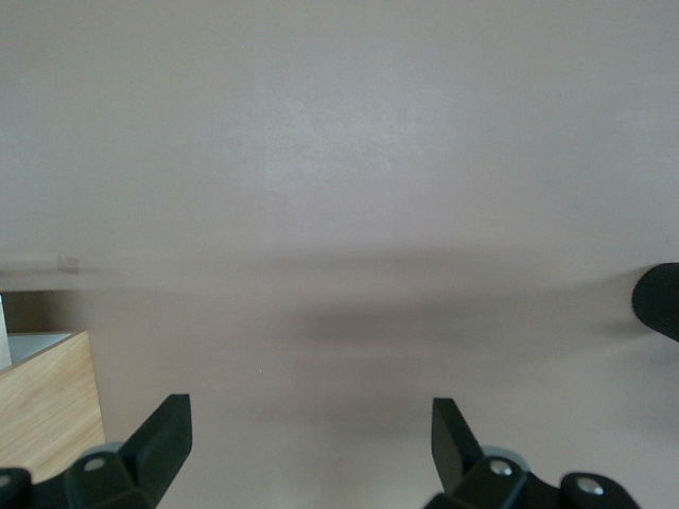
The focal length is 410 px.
From this vantage point, how far off is the surface at (408, 443) in cm? Return JSON.
=> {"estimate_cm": 59.0}
What's the depth to the surface at (437, 179) in cm? Return JSON.
=> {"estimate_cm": 52.7}
Estimate the distance between the camera and the surface at (37, 192). Measure in cm. Return JSON.
=> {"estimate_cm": 54.7}
